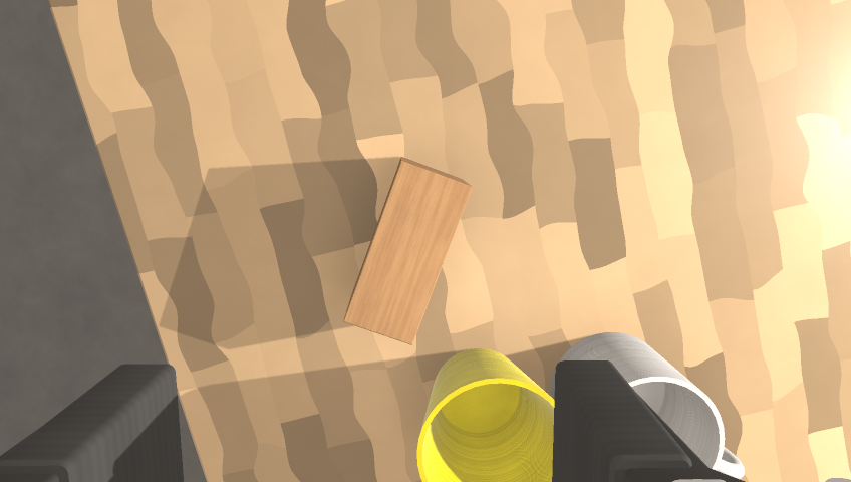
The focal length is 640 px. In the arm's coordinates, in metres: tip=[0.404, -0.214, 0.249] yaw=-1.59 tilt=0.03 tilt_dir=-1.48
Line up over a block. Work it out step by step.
Block: at (406, 251)
Spot straight below the gripper: (391, 224)
Gap right in the image ≈ 0.009 m
Gap up in the image ≈ -0.016 m
Image right, in the arm's axes = (cos(yaw), sin(yaw)) = (cos(-1.59), sin(-1.59)) = (-0.019, -1.000)
Image up, in the arm's axes = (-sin(yaw), cos(yaw)) = (1.000, -0.019)
Move = gap right × image right + gap up × image up = 0.009 × (-0.019, -1.000) + (-0.016) × (1.000, -0.019) = (-0.016, -0.009) m
Target = tip + move = (0.404, -0.214) + (-0.016, -0.009) = (0.388, -0.223) m
Length of the move = √((-0.016)² + (-0.009)²) = 0.018 m
Lined up already (within 0.02 m)? 0.018 < 0.02, so yes
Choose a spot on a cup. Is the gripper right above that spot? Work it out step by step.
Cup: at (486, 423)
Spot straight below the gripper: (391, 224)
Gap right in the image ≈ 0.063 m
Gap up in the image ≈ -0.150 m
Image right, in the arm's axes = (cos(yaw), sin(yaw)) = (cos(-1.59), sin(-1.59)) = (-0.019, -1.000)
Image up, in the arm's axes = (-sin(yaw), cos(yaw)) = (1.000, -0.019)
Move = gap right × image right + gap up × image up = 0.063 × (-0.019, -1.000) + (-0.150) × (1.000, -0.019) = (-0.151, -0.060) m
Target = tip + move = (0.404, -0.214) + (-0.151, -0.060) = (0.253, -0.274) m
Length of the move = √((-0.151)² + (-0.060)²) = 0.162 m
Lined up (within 0.02 m)? 0.162 ≥ 0.02, so no
